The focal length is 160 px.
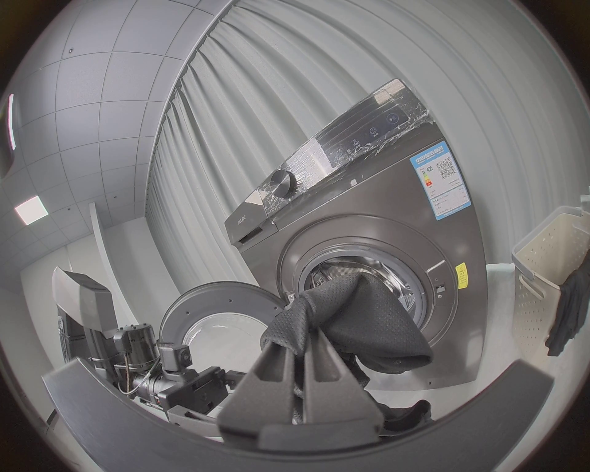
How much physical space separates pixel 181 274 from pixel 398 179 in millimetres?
3444

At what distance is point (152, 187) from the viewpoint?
2.354 metres

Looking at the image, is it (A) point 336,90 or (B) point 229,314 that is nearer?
(B) point 229,314

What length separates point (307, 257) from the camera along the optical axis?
39.1 centimetres

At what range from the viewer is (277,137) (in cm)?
84.6

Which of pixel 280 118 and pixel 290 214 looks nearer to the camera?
pixel 290 214

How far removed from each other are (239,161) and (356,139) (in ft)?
3.396

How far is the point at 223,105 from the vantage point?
96.3 centimetres

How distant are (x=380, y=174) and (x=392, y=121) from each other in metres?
0.087

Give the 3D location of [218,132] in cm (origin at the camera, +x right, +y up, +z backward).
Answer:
(-61.3, 83.0, -106.3)

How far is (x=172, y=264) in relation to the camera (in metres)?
2.798

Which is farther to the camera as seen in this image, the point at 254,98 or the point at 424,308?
the point at 254,98

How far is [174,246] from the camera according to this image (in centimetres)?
233.7

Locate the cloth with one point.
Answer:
[363, 320]

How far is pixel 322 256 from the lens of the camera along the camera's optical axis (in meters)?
0.356

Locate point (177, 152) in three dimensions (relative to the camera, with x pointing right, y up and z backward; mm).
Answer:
(-1381, 979, -1474)

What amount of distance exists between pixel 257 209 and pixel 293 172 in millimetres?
141

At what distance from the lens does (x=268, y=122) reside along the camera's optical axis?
0.843 m
